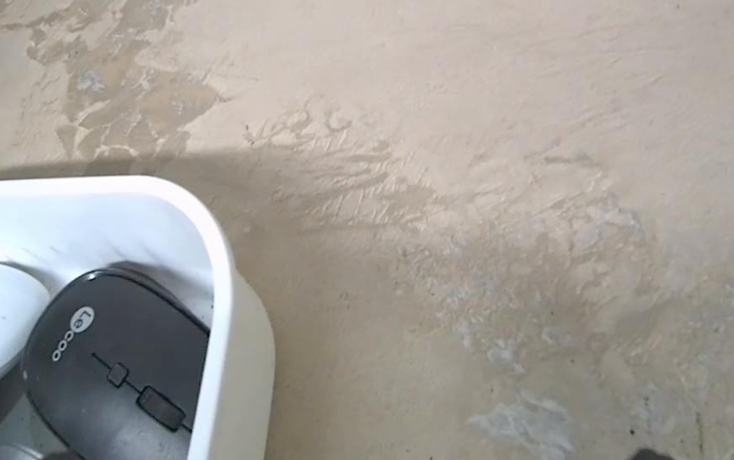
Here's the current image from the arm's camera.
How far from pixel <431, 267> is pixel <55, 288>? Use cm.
17.3 centimeters.
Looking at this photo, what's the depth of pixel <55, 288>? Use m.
0.264 meters.
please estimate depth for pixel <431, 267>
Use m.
0.228 meters.
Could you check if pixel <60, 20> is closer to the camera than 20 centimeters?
No.
